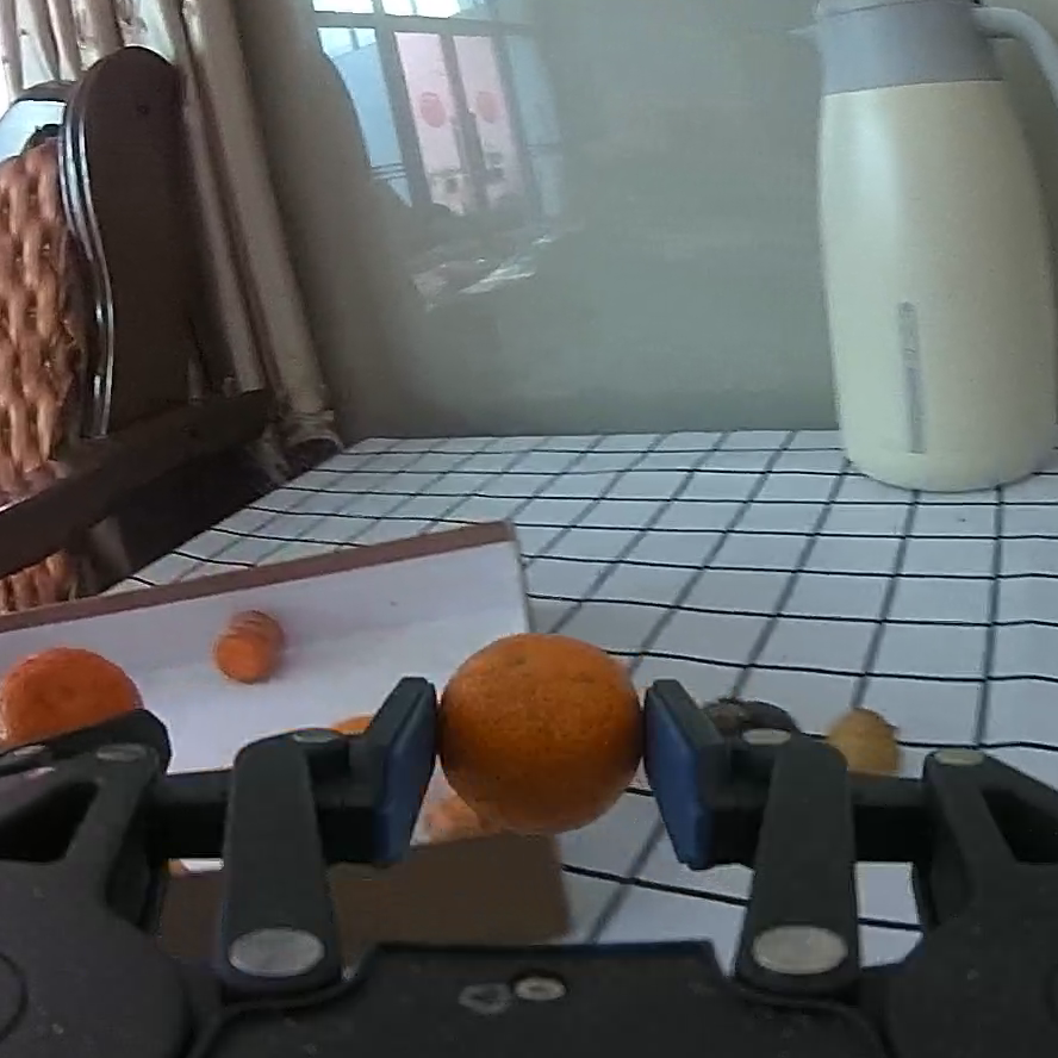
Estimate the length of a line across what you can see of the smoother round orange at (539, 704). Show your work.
Real size: about 3.0 cm
Opposite edges: (539, 634), (539, 833)
Apparent size = 833 - 634 = 199 px
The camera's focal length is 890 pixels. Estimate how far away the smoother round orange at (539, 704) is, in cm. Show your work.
Distance = focal length * real size / apparent size = 890 * 3.0 / 199 = 13.4 cm
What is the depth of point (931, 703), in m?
0.29
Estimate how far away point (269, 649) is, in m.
0.39
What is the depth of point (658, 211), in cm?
60.9
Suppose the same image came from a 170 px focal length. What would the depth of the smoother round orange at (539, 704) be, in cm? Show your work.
Distance = focal length * real size / apparent size = 170 * 3.0 / 199 = 2.6 cm
